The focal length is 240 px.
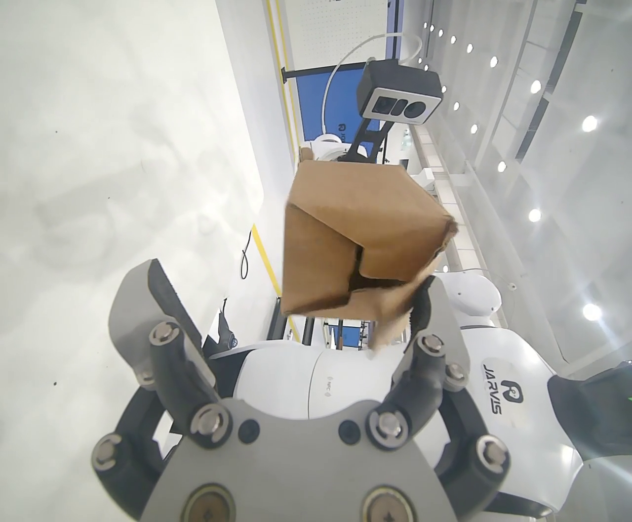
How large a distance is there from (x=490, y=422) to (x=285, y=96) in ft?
10.437

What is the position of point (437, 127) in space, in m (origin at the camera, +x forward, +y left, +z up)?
(5.994, -3.548, 3.599)

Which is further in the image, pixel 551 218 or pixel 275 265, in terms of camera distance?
pixel 551 218

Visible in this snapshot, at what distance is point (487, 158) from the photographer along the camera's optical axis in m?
4.582

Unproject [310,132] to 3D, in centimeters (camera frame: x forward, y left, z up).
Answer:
(296.3, -10.6, 168.6)

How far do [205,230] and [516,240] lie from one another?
541.0 centimetres

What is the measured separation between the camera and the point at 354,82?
7.953 feet

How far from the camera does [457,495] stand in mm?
52

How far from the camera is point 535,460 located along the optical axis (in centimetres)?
28.8

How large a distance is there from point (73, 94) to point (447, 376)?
0.353 m

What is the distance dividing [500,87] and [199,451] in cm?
633.0

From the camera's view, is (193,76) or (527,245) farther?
(527,245)

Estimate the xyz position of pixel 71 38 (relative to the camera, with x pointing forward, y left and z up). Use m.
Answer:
(0.188, 0.216, 0.212)

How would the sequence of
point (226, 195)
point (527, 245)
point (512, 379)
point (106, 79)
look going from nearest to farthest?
point (106, 79), point (512, 379), point (226, 195), point (527, 245)

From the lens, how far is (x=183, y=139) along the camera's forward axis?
360 mm

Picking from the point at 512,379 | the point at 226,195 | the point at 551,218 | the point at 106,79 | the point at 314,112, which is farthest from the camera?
the point at 551,218

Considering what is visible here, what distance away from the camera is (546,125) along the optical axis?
11.008 feet

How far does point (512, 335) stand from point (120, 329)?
1.903 ft

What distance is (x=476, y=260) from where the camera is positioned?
469.3cm

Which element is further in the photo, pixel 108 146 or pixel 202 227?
pixel 202 227

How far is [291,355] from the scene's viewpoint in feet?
1.852

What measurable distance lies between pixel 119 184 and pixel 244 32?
87.66 inches

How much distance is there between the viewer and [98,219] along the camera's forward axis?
0.241 metres
